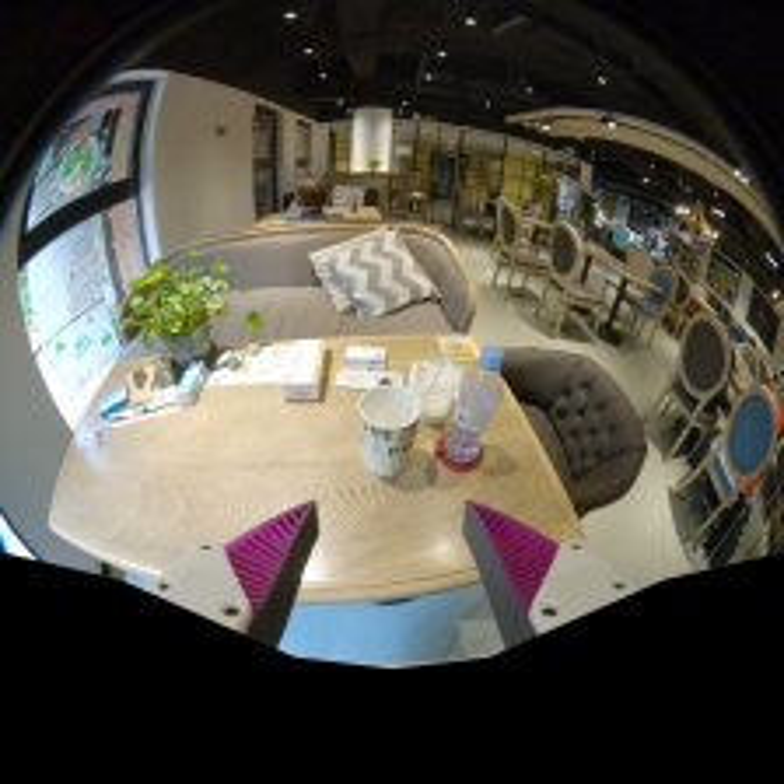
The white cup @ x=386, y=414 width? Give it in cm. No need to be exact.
7 centimeters.

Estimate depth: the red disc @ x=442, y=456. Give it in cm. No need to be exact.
53 centimeters.

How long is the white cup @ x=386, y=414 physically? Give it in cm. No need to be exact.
15 centimeters.

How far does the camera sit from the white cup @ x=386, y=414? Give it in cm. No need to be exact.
48 centimeters.

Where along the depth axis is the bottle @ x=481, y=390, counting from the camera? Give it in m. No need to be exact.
0.41 meters.

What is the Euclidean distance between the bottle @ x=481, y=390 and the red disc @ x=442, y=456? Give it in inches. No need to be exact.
7 inches.

